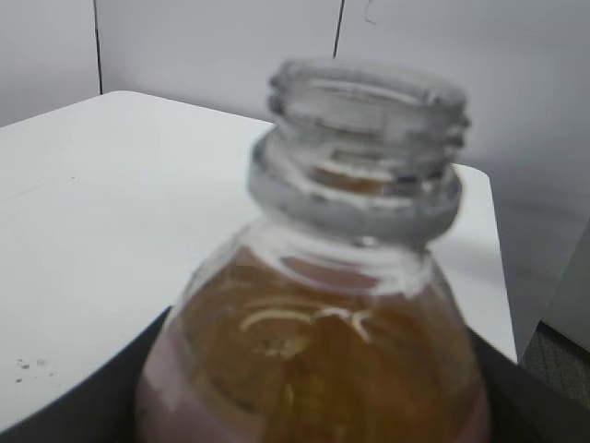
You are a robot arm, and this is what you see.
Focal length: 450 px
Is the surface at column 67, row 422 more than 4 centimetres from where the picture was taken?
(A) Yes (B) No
(A) Yes
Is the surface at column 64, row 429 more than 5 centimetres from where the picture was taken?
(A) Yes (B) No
(A) Yes
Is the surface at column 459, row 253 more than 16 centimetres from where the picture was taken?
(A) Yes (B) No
(A) Yes
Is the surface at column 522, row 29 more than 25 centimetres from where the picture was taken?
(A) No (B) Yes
(B) Yes
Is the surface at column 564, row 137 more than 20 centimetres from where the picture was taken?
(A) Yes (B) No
(A) Yes
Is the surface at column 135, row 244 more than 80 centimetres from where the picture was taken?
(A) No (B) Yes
(A) No
